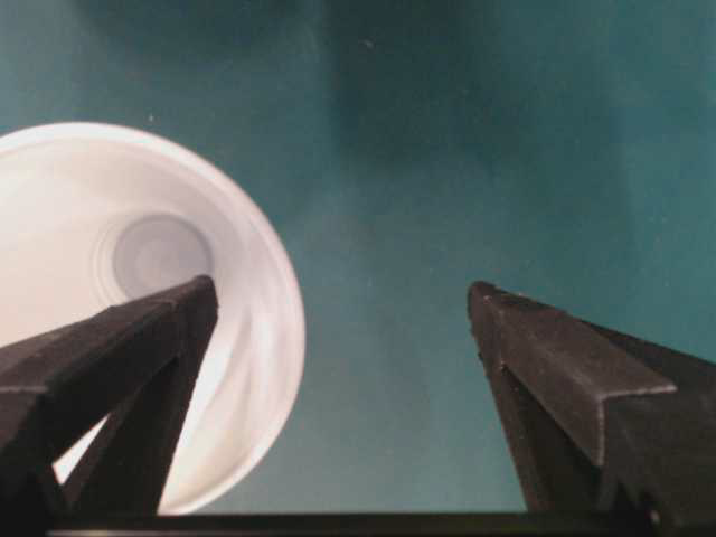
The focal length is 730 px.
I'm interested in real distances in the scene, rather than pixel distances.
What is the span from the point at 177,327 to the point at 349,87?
93 mm

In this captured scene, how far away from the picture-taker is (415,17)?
0.193 m

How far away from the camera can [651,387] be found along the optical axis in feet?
0.299

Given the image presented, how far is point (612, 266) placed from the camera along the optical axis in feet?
0.696

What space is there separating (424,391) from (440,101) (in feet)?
0.277

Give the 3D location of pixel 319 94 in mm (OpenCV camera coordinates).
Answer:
(-9, -50, 197)

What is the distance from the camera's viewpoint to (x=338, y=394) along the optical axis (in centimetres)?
21.7

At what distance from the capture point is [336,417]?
0.219 metres

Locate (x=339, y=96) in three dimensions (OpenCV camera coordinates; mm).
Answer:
(-4, -49, 197)

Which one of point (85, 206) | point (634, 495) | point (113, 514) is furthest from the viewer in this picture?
point (85, 206)

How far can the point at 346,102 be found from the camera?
19.7cm

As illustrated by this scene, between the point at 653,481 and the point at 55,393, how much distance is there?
72mm

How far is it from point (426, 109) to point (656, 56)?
0.064m

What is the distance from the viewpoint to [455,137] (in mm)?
201

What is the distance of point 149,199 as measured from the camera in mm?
191

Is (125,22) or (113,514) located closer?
(113,514)

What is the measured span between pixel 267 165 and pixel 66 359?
0.108m

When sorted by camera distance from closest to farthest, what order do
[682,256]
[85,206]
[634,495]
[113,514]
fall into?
1. [634,495]
2. [113,514]
3. [85,206]
4. [682,256]

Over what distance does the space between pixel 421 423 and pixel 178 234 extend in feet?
0.298

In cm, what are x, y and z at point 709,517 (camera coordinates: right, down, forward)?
(3.8, 2.6, 7.8)

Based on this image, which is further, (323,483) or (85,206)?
(323,483)

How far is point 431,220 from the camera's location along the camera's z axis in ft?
0.676

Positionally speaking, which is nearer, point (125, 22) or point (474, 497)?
point (125, 22)
